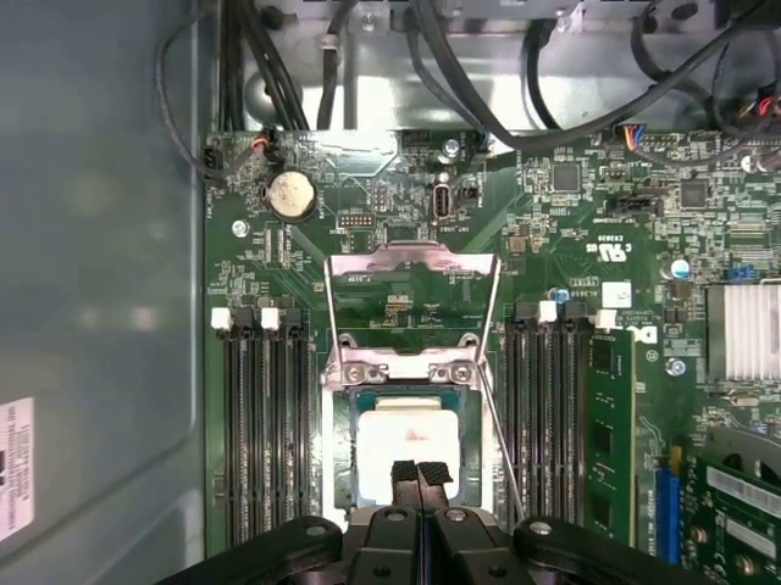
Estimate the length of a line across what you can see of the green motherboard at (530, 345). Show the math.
Physical size ≈ 22.4 cm
Opposite edges: (206, 340), (707, 348)
Size in the image = √((707 − 206)² + (348 − 340)²) = 501 px
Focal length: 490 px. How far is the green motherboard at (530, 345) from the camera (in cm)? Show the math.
Depth = focal length × physical size / size in the image = 490 × 22.4 / 501 = 21.9 cm
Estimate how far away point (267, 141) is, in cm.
19.9
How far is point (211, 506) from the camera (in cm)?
21.3
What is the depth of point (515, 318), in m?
0.213
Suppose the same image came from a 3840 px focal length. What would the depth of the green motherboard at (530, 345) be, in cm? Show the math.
Depth = focal length × physical size / size in the image = 3840 × 22.4 / 501 = 171.7 cm
